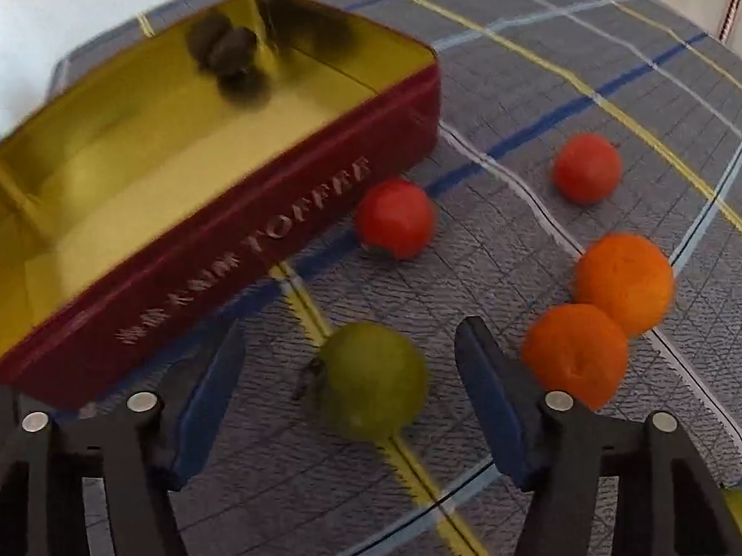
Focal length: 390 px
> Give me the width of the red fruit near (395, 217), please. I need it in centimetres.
2.9
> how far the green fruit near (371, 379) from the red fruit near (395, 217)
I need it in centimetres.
6.0
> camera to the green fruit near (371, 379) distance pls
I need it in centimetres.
10.0
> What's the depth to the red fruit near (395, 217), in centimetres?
14.0
